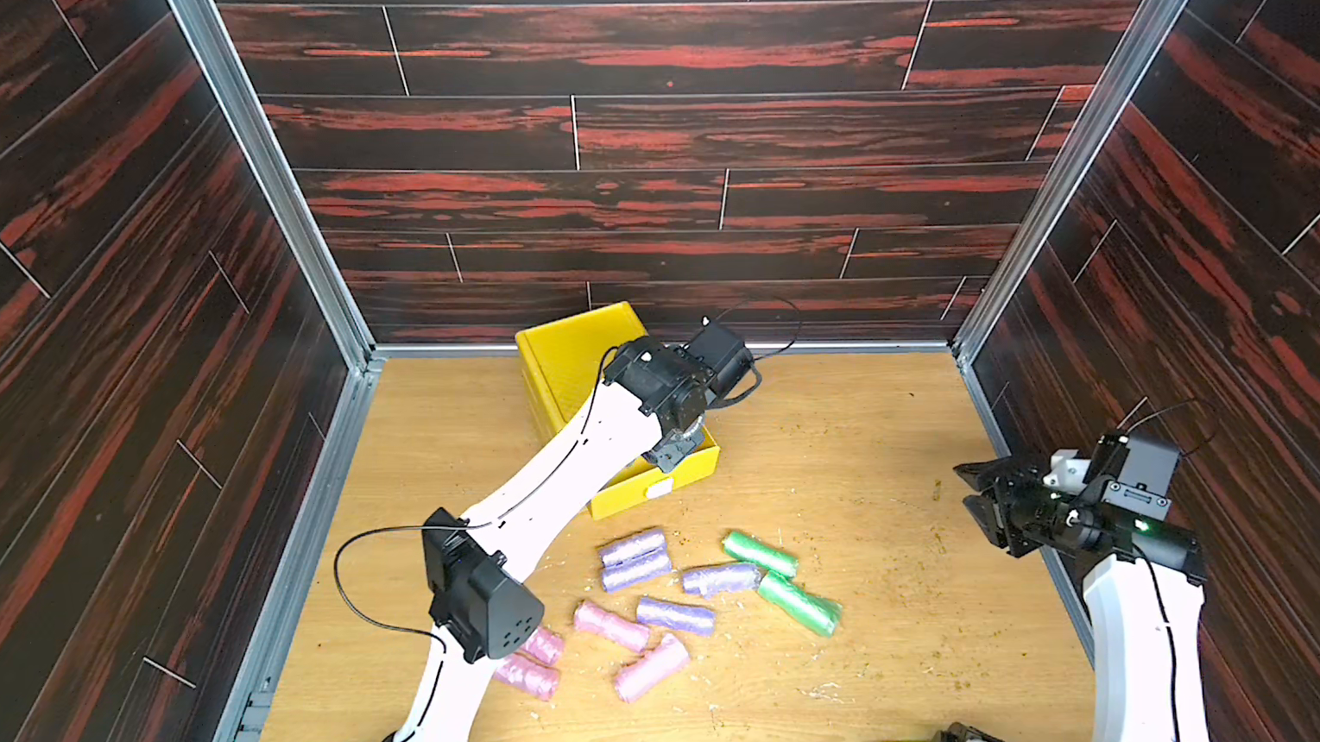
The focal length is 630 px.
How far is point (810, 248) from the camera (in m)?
1.075
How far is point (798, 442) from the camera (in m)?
1.114
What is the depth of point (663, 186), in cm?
98.1
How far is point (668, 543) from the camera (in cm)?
96.7
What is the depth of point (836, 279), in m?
1.131
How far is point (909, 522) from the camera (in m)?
1.000
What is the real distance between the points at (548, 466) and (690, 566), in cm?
48.9
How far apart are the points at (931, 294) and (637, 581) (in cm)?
76.5
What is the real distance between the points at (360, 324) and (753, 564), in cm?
85.7
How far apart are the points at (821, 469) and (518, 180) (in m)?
0.671
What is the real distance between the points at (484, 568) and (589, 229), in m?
0.698
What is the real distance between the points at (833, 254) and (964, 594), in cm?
57.8
